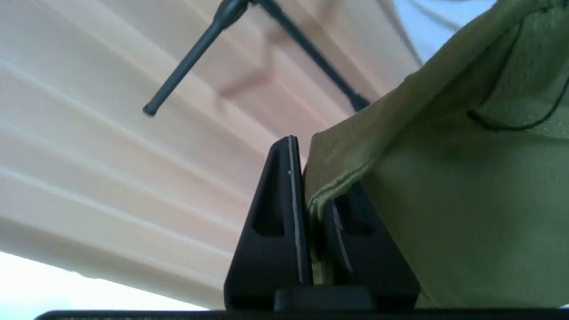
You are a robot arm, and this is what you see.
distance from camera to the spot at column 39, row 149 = 76 cm
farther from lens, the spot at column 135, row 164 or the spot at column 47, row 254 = the spot at column 47, row 254
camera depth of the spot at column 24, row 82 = 65 cm
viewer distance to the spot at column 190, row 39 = 64 cm
